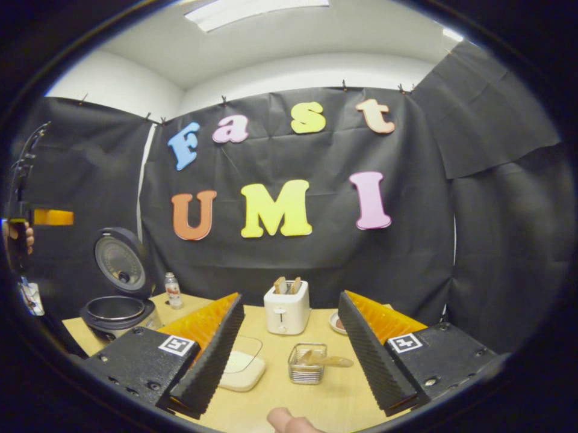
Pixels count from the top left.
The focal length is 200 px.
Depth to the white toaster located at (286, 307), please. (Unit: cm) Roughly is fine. 51 cm or so.
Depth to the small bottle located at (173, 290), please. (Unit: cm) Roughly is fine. 65 cm or so.
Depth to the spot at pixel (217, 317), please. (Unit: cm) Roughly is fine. 10 cm or so.
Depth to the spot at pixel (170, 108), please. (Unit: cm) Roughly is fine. 148 cm or so.
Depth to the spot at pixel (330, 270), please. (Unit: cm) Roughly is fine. 82 cm or so.
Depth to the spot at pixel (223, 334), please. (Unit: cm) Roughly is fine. 9 cm or so.
